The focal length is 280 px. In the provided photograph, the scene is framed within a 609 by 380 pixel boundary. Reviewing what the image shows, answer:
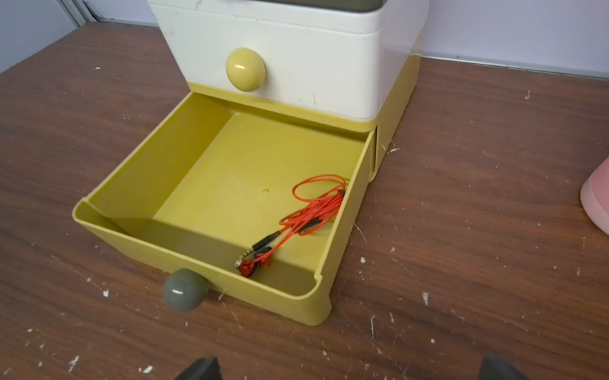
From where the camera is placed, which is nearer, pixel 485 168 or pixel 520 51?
pixel 485 168

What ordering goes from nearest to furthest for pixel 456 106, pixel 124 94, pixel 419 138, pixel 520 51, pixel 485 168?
1. pixel 485 168
2. pixel 419 138
3. pixel 456 106
4. pixel 520 51
5. pixel 124 94

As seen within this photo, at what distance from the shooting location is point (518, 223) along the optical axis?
23.7 centimetres

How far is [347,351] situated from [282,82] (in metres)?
0.20

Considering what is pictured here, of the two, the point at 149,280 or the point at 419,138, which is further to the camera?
the point at 419,138

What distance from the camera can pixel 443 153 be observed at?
0.997 feet

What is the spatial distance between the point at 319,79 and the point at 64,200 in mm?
323

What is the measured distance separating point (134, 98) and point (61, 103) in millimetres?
116

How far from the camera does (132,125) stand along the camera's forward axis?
0.43 metres

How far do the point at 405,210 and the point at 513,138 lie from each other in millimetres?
165

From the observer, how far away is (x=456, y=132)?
321mm

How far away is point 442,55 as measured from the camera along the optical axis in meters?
0.43

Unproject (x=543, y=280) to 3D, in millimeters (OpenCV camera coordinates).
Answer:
(195, 68, 202)

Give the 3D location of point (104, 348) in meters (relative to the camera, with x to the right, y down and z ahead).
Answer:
(-0.153, 0.116, 0.230)

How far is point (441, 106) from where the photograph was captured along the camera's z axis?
1.166 ft

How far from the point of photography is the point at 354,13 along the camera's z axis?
0.588 feet

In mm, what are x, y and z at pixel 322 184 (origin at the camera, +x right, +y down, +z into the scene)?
(21, -5, 296)

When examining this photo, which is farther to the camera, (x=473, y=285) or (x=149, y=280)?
(x=149, y=280)

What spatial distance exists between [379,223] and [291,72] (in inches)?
5.64

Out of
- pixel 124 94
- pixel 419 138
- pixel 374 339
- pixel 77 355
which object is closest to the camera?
pixel 374 339

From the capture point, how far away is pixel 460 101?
0.36m

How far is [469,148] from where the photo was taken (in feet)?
0.99

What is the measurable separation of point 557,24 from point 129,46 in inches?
27.24
